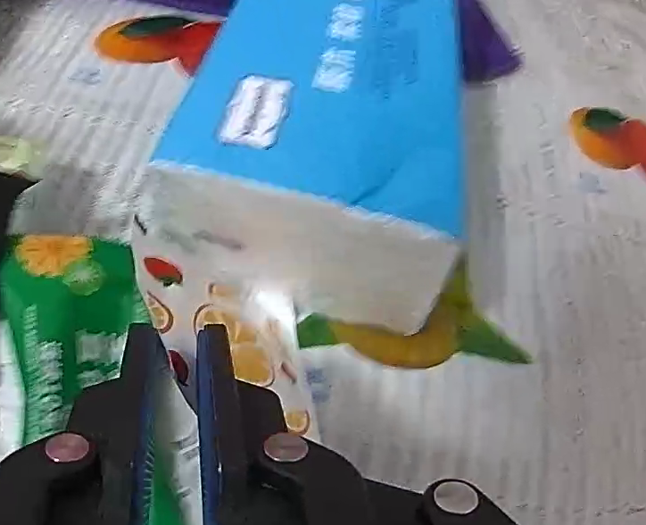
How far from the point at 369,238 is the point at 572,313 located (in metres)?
0.11

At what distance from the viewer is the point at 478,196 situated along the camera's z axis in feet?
0.74

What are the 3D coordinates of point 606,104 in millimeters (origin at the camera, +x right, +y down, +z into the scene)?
(174, -85, 286)

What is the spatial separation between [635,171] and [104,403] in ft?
0.90

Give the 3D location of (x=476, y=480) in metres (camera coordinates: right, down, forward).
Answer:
(0.052, 0.069, 0.161)

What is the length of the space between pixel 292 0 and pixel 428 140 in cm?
7.8

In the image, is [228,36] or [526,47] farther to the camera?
[526,47]

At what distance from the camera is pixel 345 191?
141mm

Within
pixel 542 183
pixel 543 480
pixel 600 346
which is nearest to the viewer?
pixel 543 480

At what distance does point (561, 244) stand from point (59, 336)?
7.70 inches

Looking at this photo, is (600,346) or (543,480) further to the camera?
(600,346)

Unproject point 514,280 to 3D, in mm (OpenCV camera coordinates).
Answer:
(75, 8, 206)

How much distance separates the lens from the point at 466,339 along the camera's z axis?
0.19 m

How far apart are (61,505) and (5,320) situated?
3.88 inches

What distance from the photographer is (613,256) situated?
0.22 m

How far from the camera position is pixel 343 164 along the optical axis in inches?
5.70

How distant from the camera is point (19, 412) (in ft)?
0.46

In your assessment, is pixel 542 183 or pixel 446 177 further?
pixel 542 183

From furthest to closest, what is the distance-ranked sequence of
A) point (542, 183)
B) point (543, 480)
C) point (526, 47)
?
point (526, 47), point (542, 183), point (543, 480)

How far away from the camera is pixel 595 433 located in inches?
6.91

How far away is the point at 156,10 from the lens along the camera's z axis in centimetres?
26.6

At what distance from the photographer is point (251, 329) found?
16.4cm

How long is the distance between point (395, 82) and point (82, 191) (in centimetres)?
12.3
